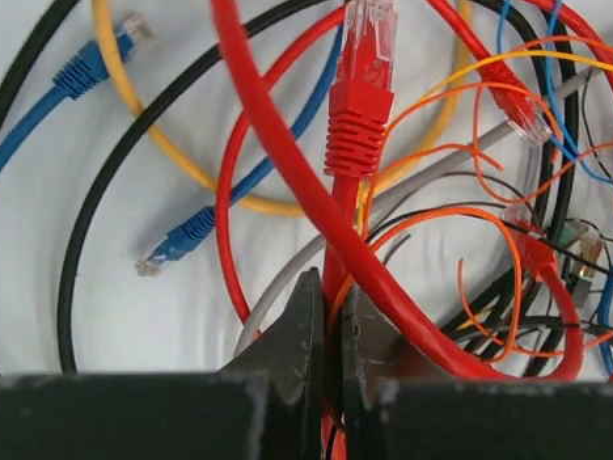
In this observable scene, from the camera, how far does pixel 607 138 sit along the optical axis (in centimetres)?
25.9

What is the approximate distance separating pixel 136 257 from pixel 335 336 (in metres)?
0.16

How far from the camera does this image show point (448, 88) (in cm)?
23.8

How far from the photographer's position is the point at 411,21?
9.01 inches

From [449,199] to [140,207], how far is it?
0.15 metres

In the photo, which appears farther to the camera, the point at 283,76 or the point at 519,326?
the point at 519,326

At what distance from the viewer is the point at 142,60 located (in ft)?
0.71

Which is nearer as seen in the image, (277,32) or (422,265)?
(277,32)

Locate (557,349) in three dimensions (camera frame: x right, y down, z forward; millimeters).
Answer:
(143, 68, 282)

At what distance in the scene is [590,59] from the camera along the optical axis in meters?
0.23

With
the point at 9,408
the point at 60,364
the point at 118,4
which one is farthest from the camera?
the point at 60,364

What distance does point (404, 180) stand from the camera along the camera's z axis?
0.23 metres

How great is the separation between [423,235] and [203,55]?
0.440 feet

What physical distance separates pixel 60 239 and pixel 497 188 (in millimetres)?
208

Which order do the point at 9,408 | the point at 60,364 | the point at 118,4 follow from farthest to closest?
the point at 60,364 > the point at 118,4 > the point at 9,408

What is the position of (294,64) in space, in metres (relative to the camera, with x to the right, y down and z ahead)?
(-0.005, -0.073, 0.227)

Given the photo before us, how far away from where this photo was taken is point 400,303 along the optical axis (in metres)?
0.09

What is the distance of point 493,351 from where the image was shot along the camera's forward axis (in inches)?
10.51

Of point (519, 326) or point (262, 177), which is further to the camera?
point (519, 326)

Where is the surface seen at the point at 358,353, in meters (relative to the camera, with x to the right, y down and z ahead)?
(0.009, 0.021, 0.087)

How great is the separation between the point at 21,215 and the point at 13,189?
0.01m

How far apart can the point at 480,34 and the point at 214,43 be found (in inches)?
4.83

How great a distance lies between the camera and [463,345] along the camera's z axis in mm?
266
